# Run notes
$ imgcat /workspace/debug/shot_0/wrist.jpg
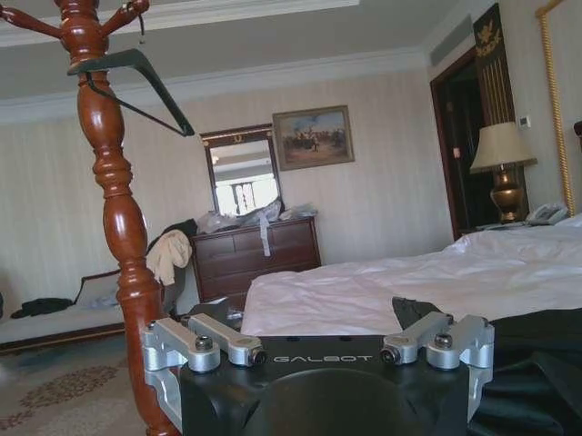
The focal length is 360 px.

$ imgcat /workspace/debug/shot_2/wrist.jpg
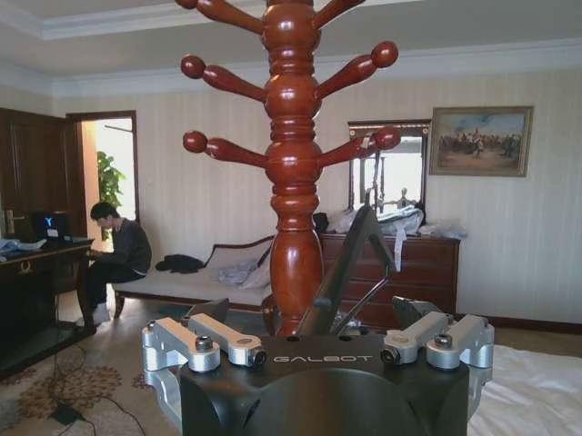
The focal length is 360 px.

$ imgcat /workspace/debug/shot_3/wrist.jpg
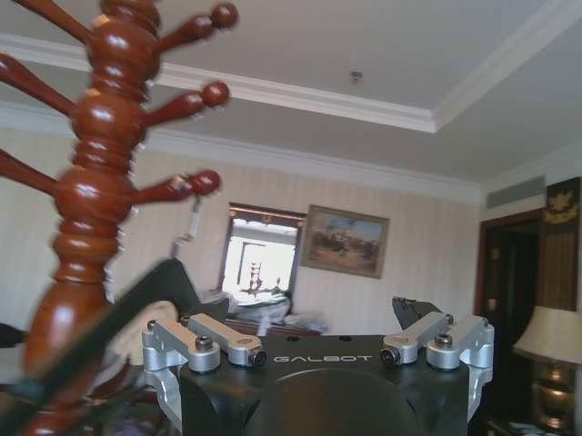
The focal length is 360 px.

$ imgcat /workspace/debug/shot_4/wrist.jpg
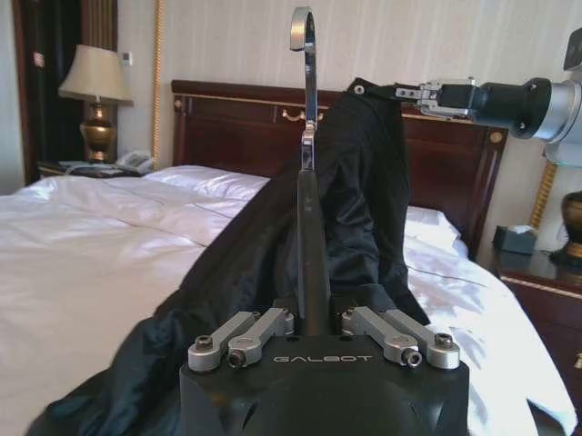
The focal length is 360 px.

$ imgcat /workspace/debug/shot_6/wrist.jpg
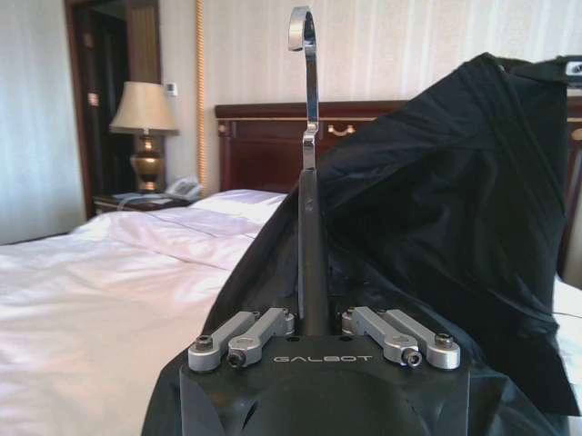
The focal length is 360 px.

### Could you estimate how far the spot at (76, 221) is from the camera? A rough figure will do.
342cm, roughly.

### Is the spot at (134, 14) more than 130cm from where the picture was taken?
Yes.

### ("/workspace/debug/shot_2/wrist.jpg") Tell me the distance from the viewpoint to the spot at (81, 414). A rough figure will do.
Estimated at 204cm.

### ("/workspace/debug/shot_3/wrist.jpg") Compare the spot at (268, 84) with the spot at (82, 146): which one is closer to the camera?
The closer one is the spot at (82, 146).

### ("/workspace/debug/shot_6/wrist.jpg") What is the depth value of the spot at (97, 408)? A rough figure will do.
About 52cm from the camera.

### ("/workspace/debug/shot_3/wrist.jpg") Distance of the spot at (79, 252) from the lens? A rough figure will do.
About 39cm.

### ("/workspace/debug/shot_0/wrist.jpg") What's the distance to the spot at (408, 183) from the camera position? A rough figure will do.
That's 395cm.

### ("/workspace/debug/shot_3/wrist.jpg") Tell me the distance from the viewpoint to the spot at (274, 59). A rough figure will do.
It's 231cm away.

